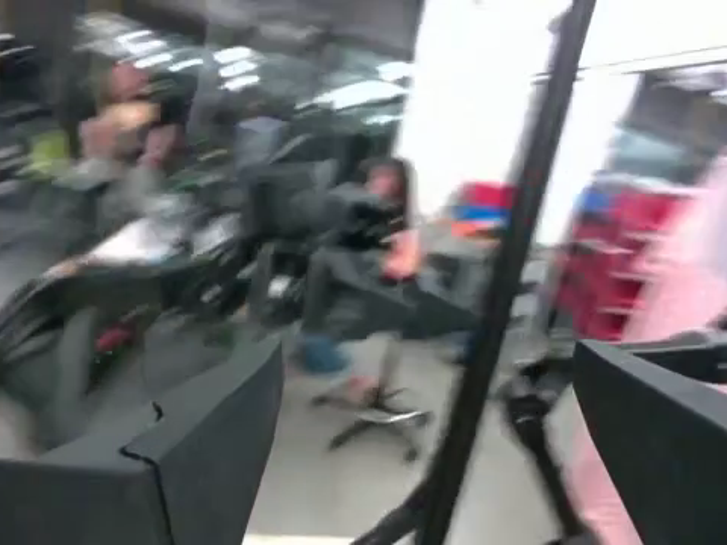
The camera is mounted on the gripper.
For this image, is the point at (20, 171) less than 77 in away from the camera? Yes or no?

No

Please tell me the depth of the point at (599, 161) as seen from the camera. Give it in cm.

363.9 cm

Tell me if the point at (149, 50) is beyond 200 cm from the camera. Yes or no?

Yes

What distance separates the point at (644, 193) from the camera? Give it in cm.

325.3 cm

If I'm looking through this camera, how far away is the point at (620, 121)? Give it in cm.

358.2 cm

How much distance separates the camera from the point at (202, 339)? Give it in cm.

282.5 cm

